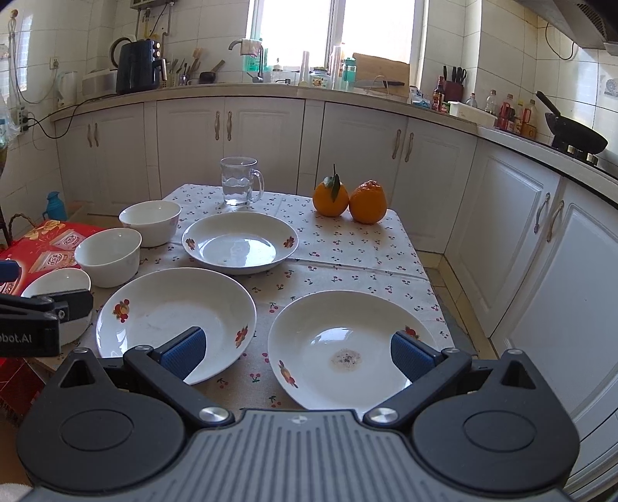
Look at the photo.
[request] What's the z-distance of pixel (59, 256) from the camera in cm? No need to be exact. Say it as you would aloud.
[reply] forty-four centimetres
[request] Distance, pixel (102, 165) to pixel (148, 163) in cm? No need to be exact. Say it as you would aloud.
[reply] thirty-seven centimetres
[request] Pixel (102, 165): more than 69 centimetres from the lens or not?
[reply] yes
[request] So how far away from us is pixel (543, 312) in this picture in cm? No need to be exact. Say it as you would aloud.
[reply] sixty-six centimetres
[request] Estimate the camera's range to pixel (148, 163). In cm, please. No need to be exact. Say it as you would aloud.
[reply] one hundred thirty-five centimetres
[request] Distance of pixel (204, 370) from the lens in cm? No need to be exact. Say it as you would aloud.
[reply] twenty-six centimetres
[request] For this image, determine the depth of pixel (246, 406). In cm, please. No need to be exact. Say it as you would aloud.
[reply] twenty-four centimetres
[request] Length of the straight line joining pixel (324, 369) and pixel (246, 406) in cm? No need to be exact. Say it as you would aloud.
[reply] nine centimetres
